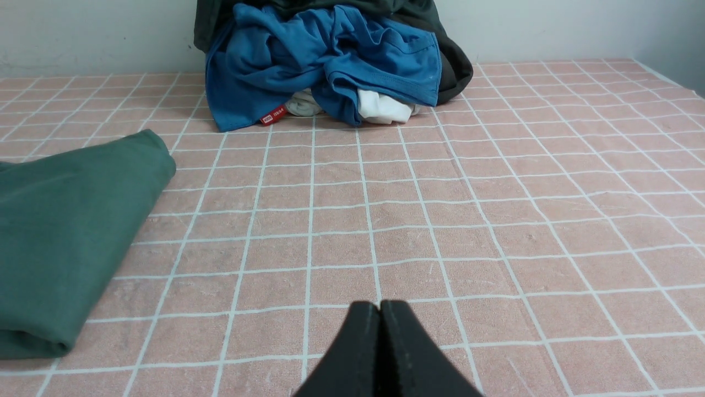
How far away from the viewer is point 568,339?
31.0 centimetres

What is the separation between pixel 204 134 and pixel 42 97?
10.48 inches

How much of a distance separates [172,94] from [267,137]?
0.195m

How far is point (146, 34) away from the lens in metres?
0.714

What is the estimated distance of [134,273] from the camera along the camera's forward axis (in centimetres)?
36.4

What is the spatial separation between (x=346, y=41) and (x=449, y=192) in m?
0.230

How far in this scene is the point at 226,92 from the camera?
0.569 metres

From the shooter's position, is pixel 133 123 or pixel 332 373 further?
pixel 133 123

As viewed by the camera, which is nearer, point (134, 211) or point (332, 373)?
point (332, 373)

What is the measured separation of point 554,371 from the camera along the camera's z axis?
29.1cm

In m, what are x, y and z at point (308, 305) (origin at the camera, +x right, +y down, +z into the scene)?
(-0.037, 0.066, 0.337)

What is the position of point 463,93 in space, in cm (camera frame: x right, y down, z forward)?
(13.2, -15.0, 65.8)

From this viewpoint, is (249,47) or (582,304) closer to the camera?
(582,304)

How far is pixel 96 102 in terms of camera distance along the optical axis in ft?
2.098

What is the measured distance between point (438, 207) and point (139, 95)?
1.467 ft

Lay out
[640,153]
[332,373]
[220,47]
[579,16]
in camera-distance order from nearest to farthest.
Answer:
1. [332,373]
2. [640,153]
3. [220,47]
4. [579,16]

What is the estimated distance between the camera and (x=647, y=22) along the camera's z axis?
737mm

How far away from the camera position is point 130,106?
0.624 meters

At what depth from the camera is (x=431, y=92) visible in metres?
0.585

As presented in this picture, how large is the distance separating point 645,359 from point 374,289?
17.1 centimetres

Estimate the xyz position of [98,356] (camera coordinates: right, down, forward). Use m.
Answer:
(-0.159, 0.089, 0.302)

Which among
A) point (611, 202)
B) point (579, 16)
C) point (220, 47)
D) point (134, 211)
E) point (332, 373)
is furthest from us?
point (579, 16)

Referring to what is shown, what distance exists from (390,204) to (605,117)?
12.52 inches
